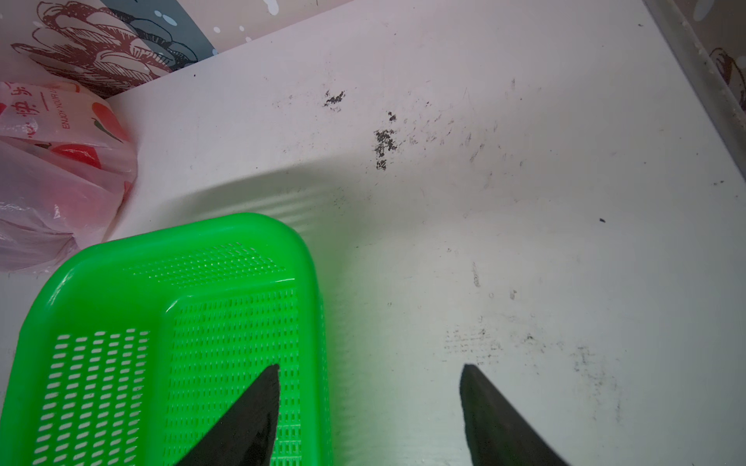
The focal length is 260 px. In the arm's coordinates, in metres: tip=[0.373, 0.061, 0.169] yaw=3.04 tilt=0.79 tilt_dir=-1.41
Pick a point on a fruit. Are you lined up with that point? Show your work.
Fruit: pixel (77, 198)
Where the gripper would land if lowered vertically: (415, 341)
Error right in the picture ≈ -0.397 m
Error up in the picture ≈ 0.146 m
Picture right, in the arm's axes = (cos(yaw), sin(yaw)) = (cos(3.04), sin(3.04)) = (-0.995, 0.101)
Picture up, in the arm's axes = (-sin(yaw), cos(yaw)) = (-0.101, -0.995)
Move = error right × picture right + error up × picture up = -0.397 × (-0.995, 0.101) + 0.146 × (-0.101, -0.995) = (0.380, -0.185) m
Target = tip + move = (0.373, 0.061) + (0.380, -0.185) = (0.753, -0.124) m
Distance to move = √(0.380² + (-0.185)²) = 0.423 m
Lined up (within 0.02 m)? 0.423 ≥ 0.02, so no
